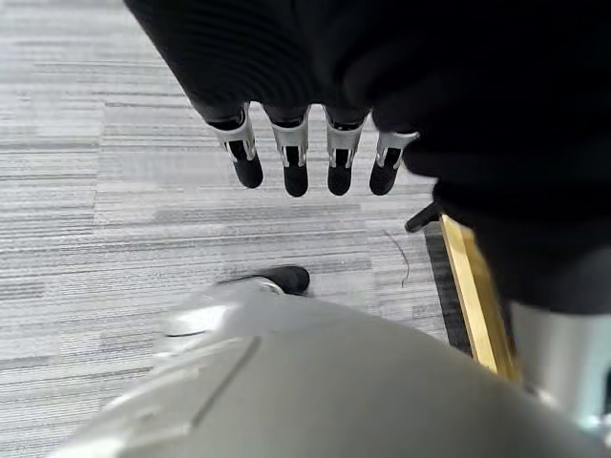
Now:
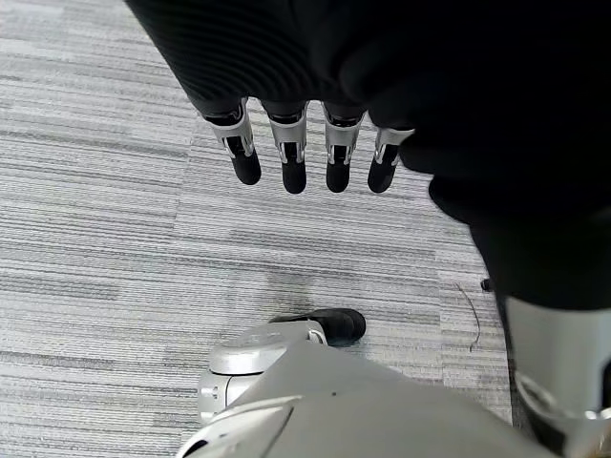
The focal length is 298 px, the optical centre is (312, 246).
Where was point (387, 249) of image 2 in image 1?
[315, 209]
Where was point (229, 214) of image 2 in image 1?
[151, 196]
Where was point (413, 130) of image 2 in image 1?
on the gripper
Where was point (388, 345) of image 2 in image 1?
[326, 294]
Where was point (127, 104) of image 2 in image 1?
[30, 104]
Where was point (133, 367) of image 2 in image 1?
[69, 359]
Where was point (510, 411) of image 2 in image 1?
[445, 333]
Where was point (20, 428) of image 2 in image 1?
out of view
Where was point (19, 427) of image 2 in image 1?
out of view
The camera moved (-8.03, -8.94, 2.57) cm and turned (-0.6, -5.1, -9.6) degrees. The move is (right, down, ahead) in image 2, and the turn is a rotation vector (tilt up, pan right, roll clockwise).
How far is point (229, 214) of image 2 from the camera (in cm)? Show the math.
In image 1: (151, 196)
Lens distortion: small
Corrected for the turn = (151, 196) rotated by (0.6, 5.1, 9.6) degrees = (194, 172)
Shift in y = 172 - 214 = -42 px
Pixels from centre = 172 - 246 = -74 px
Depth = (focal length * move down - pixels from centre * move ahead) / shift = (298 * (-8.94) - (-74) * 2.57) / (-42) = (-2664.12 - (-190.18)) / (-42) = -2473.94 / (-42) = 58.9 cm
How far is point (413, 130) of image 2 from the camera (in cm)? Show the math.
In image 1: it moves with the camera, so can't triangulate
Depth by eye ≈ 6.8 cm
